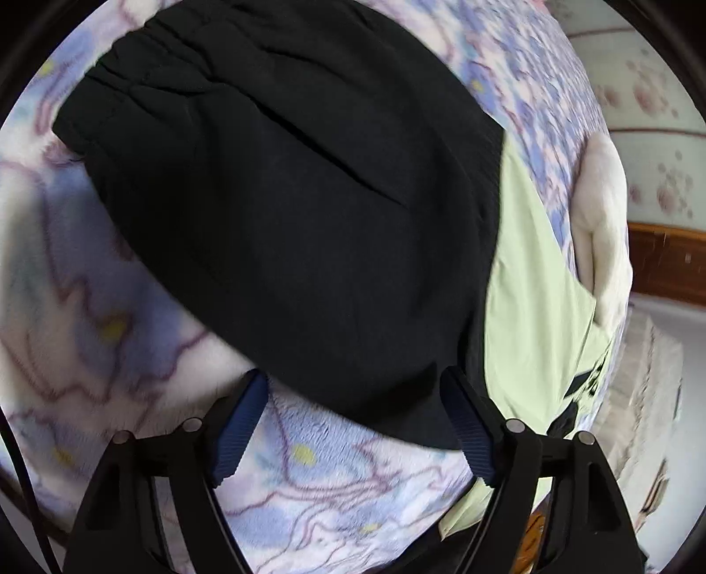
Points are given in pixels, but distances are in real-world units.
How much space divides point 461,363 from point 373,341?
0.061 metres

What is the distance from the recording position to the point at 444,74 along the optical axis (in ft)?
0.377

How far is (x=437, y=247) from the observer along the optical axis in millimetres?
122

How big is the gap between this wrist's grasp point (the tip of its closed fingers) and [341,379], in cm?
2.2

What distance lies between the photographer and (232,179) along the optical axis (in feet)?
0.259

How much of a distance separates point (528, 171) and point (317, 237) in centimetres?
21.1

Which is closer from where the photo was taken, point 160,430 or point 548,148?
point 160,430

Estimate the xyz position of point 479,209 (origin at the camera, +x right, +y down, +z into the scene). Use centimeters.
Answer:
(7.1, -5.0, 13.4)

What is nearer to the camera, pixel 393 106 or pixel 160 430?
pixel 160 430

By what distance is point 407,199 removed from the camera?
11.5cm

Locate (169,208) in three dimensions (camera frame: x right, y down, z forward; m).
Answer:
(-0.060, -0.030, 0.071)

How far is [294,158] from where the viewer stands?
0.293 ft

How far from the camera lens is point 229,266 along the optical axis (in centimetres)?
8.4

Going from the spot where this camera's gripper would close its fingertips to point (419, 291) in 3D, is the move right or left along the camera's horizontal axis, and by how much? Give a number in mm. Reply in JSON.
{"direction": "right", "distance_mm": 31}

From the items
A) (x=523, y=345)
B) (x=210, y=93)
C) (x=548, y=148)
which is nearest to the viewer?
(x=210, y=93)

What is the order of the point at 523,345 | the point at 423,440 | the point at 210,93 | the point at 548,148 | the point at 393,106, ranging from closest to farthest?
the point at 210,93 → the point at 393,106 → the point at 423,440 → the point at 523,345 → the point at 548,148

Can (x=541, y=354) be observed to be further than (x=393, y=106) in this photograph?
Yes

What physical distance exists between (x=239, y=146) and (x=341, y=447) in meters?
0.131

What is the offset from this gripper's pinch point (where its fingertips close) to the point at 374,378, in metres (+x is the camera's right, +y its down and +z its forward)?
(0.010, -0.001, -0.015)

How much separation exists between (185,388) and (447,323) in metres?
0.119

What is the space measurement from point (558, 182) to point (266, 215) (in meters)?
0.336

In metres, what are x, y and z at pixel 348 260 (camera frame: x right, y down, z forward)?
(-0.001, -0.015, 0.104)

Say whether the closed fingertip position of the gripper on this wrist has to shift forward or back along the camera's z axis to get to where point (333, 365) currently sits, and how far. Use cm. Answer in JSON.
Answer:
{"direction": "back", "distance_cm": 2.4}

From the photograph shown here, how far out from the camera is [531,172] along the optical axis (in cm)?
18.9

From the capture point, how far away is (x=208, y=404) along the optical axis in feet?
0.278

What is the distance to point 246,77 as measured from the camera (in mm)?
73

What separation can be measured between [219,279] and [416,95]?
4.86 inches
